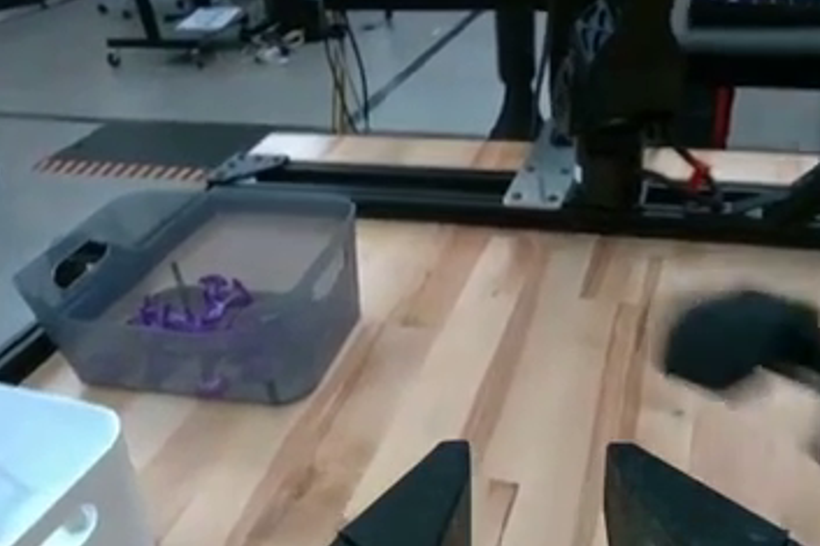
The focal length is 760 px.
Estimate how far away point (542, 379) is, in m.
0.476
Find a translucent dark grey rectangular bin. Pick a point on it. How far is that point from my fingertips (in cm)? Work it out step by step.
Where the fingertips would meet: at (541, 475), depth: about 11.0 cm
Translucent dark grey rectangular bin: at (270, 240), depth: about 59.2 cm
Ahead = object depth - fingertip depth = 59.2 - 11.0 = 48.2 cm
Right of the fingertips: about -16.8 cm
Down from the fingertips: about -10.0 cm
Distance = sqrt(ahead^2 + right^2 + down^2) = sqrt(48.2^2 + (-16.8)^2 + (-10.0)^2) = 52.0 cm
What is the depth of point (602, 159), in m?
0.593
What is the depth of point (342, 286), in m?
0.507
